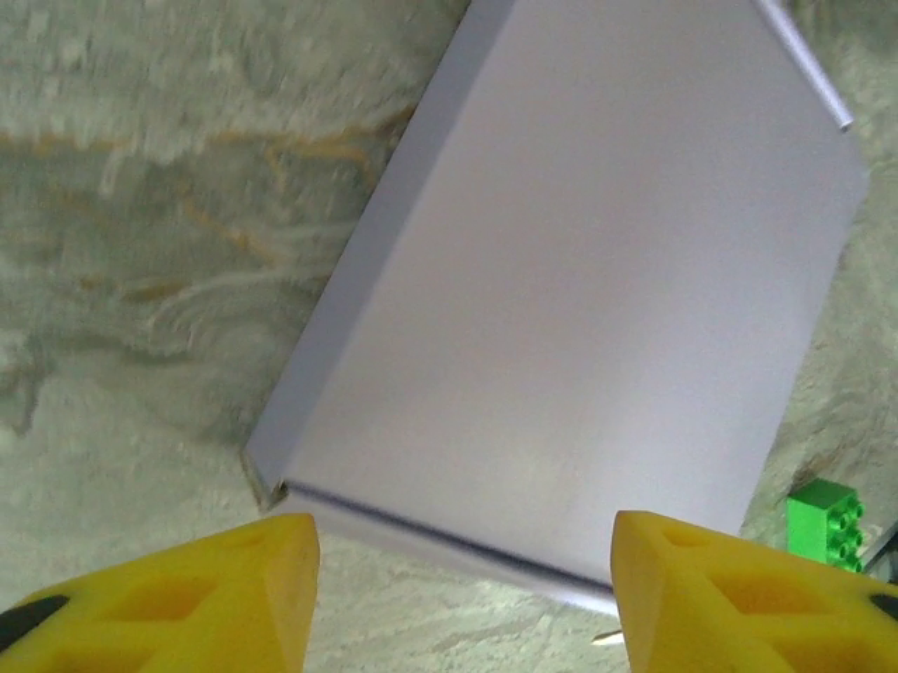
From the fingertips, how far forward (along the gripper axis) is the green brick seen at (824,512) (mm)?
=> 142 mm.
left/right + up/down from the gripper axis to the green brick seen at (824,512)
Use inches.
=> 7.2 in right, 4.9 in down.
